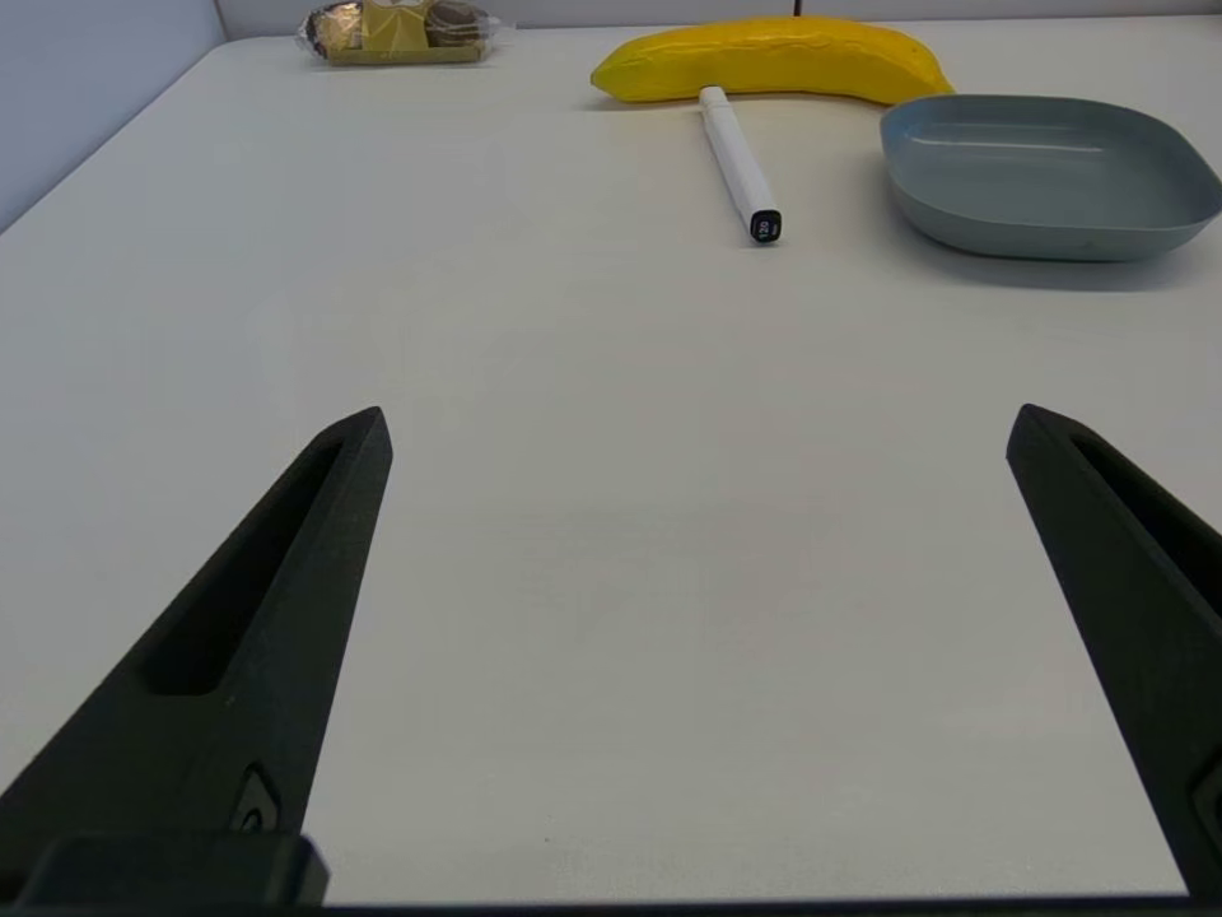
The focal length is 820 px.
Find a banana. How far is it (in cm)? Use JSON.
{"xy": [786, 52], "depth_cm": 45.8}
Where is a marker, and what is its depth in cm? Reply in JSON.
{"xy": [746, 182], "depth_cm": 37.1}
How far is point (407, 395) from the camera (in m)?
0.289
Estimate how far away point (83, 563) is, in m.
0.238
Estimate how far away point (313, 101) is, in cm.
49.6
